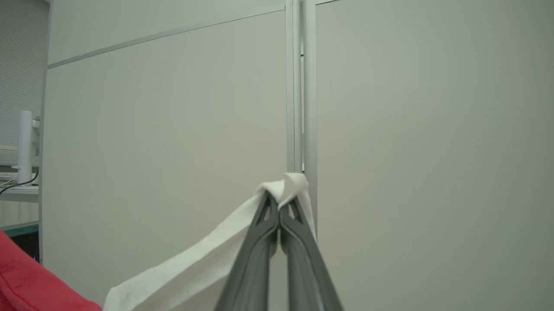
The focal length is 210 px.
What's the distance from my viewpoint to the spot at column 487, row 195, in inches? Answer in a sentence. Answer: The camera depth at the spot at column 487, row 195 is 16.1 inches.
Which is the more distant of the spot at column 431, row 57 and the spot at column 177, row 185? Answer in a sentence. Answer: Between the spot at column 431, row 57 and the spot at column 177, row 185, the one lying at greater depth is the spot at column 177, row 185.
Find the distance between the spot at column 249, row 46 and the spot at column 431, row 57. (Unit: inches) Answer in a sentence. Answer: The distance of the spot at column 249, row 46 from the spot at column 431, row 57 is about 18.1 inches.
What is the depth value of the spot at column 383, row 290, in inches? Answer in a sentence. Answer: The distance from the camera to the spot at column 383, row 290 comes out to 18.3 inches.
